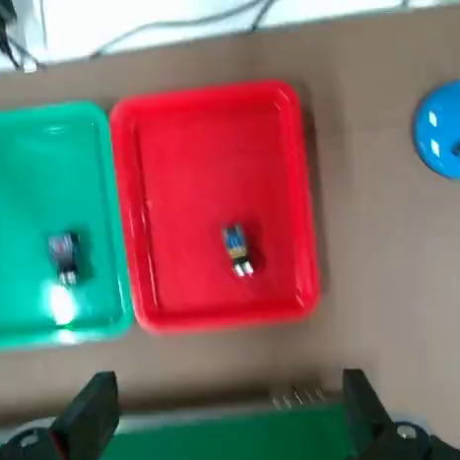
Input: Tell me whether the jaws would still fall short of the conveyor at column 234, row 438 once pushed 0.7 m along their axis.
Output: no
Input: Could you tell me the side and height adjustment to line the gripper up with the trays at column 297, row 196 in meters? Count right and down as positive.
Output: [0.068, -0.068]
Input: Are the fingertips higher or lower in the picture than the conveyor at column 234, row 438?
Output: higher
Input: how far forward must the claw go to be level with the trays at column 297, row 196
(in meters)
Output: 0.388
